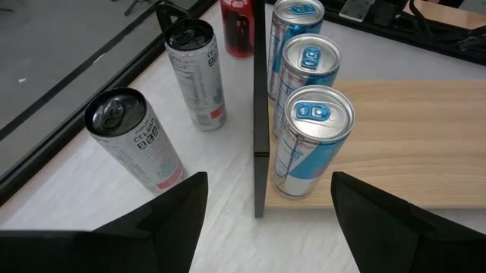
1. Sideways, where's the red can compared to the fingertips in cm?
left 2.2
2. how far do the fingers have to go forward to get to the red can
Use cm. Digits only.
35.8
